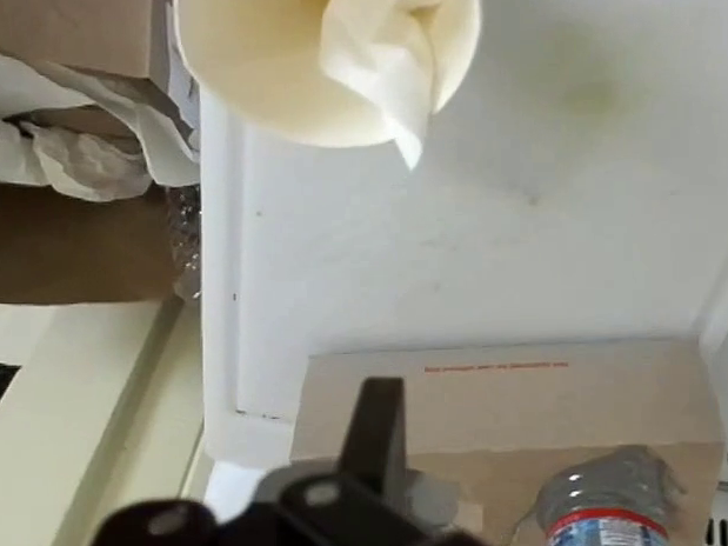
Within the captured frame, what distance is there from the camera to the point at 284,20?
299 mm

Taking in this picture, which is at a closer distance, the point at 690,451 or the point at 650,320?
the point at 690,451

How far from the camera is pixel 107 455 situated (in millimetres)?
685

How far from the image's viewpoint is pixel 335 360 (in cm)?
48.5

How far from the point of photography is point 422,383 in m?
0.46

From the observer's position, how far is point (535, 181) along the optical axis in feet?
1.34

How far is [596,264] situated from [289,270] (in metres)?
0.16

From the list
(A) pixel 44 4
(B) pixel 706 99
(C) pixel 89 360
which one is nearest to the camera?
(B) pixel 706 99

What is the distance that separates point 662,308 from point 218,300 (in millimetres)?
242

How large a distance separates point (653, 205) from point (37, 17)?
352mm

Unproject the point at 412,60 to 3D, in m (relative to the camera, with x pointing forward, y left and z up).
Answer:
(0.265, -0.015, 0.064)

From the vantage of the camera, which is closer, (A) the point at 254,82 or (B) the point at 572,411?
(A) the point at 254,82

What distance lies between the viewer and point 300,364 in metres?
0.51

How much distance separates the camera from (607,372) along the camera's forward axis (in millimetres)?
447

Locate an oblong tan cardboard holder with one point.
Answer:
(511, 430)

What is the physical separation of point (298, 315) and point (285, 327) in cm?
1.2

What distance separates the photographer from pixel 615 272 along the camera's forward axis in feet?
1.43

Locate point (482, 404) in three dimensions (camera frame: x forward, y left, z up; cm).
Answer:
(44.3, -6.2, -6.8)
